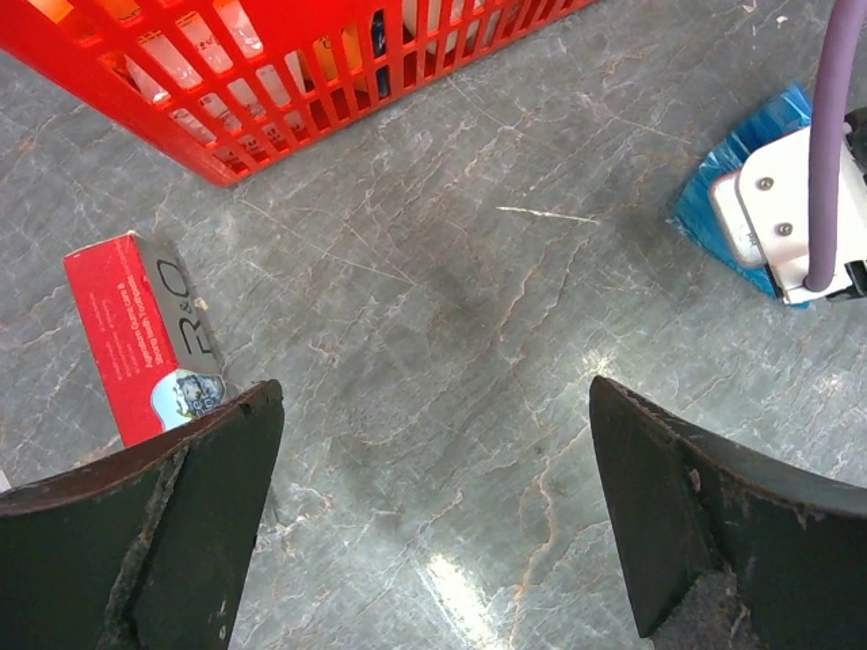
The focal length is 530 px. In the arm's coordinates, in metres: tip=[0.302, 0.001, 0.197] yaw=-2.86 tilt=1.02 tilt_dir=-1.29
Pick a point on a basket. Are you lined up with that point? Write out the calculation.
Basket: pixel (230, 84)
Going straight down, the gripper lands at: (437, 404)
Offset right in the image ≈ -0.095 m
Offset up in the image ≈ 0.147 m
Image right, in the arm's axes = (cos(yaw), sin(yaw)) = (cos(-2.86), sin(-2.86)) = (-0.961, -0.278)
Image up, in the arm's axes = (-sin(yaw), cos(yaw)) = (0.278, -0.961)
Move = offset right × image right + offset up × image up = -0.095 × (-0.961, -0.278) + 0.147 × (0.278, -0.961) = (0.132, -0.115) m
Goal = tip + move = (0.302, 0.001) + (0.132, -0.115) = (0.434, -0.114) m
Distance to move = √(0.132² + (-0.115)²) = 0.175 m
Lined up (within 0.02 m)? 0.175 ≥ 0.02, so no
